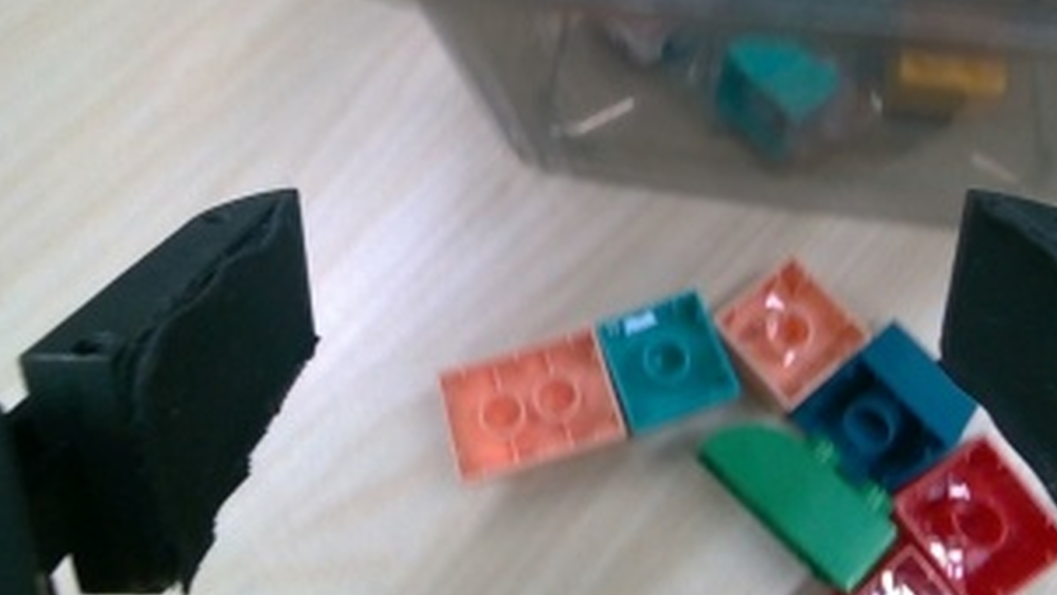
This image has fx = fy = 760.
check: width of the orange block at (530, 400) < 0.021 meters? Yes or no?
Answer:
No.
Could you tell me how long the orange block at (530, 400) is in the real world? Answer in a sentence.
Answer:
At full length, the orange block at (530, 400) measures close to 0.046 meters.
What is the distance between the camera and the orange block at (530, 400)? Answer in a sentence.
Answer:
Relative to the camera, the orange block at (530, 400) sits at a depth of 0.217 meters.
